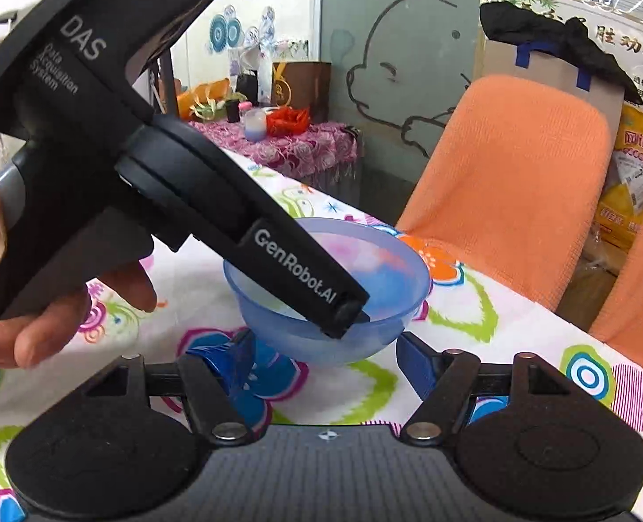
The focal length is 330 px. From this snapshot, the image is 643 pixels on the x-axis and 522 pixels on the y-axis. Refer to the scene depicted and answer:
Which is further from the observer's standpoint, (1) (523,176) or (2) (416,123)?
(2) (416,123)

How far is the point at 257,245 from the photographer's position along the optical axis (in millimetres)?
96

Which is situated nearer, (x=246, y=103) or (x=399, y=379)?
(x=399, y=379)

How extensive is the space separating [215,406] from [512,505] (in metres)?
0.061

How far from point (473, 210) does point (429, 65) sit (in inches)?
30.56

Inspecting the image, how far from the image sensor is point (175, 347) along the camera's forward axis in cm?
19.6

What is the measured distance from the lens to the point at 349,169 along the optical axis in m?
1.380

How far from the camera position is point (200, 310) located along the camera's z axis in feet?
0.733

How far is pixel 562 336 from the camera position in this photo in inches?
7.76

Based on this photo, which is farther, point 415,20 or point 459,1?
point 415,20

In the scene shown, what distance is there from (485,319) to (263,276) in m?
0.183

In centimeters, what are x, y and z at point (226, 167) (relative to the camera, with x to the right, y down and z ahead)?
(-2.6, -2.5, 8.5)

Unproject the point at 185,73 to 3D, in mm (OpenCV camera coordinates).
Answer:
(-1210, -1644, 2393)

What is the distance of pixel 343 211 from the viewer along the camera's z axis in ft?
1.092

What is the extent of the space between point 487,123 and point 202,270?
23.35 inches

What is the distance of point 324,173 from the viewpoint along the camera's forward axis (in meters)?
1.297

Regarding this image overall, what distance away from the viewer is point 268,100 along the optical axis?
5.763 ft

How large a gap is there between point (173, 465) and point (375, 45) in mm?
1484

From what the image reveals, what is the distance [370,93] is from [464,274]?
4.240 feet

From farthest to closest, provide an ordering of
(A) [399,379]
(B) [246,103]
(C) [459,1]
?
(B) [246,103] → (C) [459,1] → (A) [399,379]

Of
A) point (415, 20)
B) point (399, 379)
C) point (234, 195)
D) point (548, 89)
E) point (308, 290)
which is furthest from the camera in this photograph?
point (415, 20)

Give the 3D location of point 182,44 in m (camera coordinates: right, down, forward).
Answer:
(-1.229, -1.876, 2.239)

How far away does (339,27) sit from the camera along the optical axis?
123.4cm
